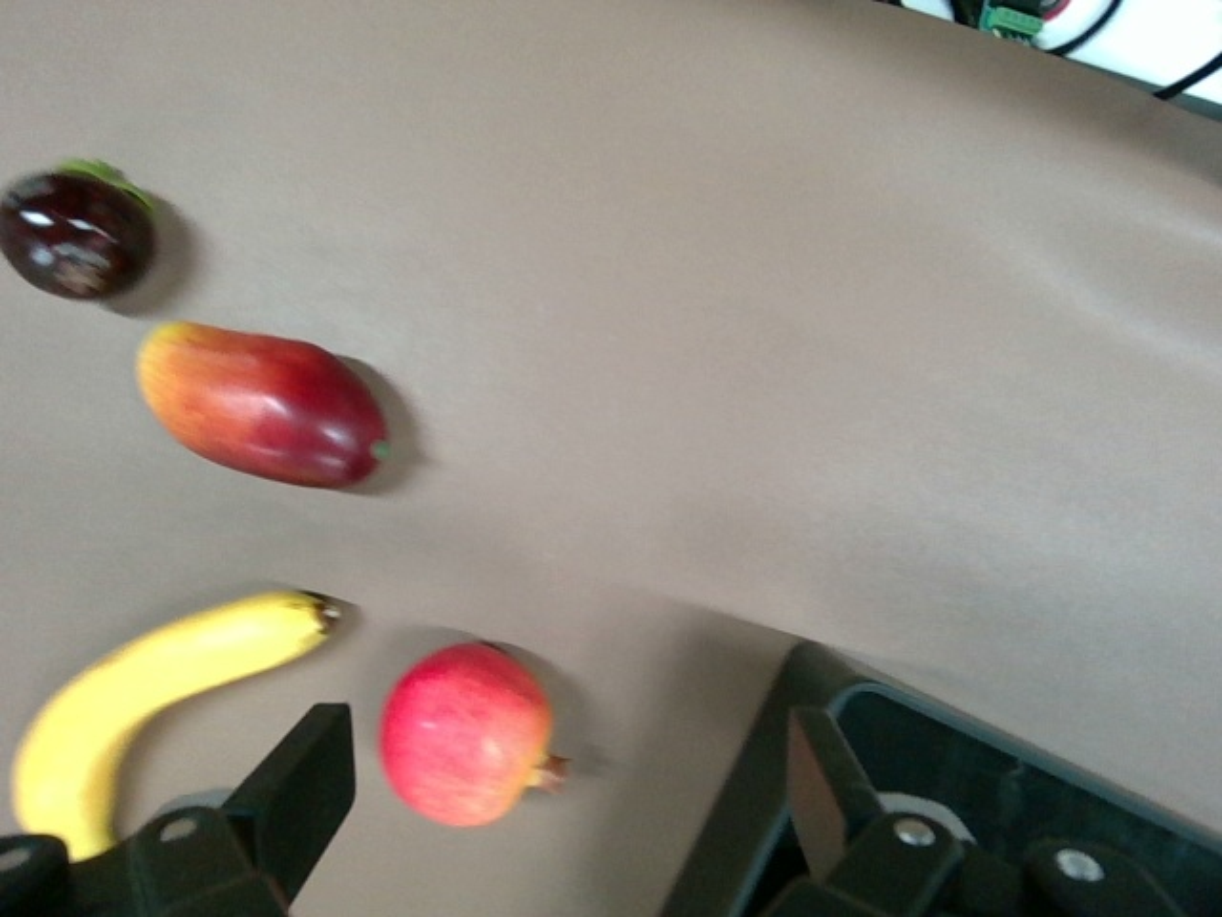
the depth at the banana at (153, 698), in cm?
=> 35.0 cm
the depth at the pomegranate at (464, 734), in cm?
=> 31.3 cm
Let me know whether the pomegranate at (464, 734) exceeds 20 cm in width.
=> no
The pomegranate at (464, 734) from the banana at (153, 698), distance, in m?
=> 0.161 m
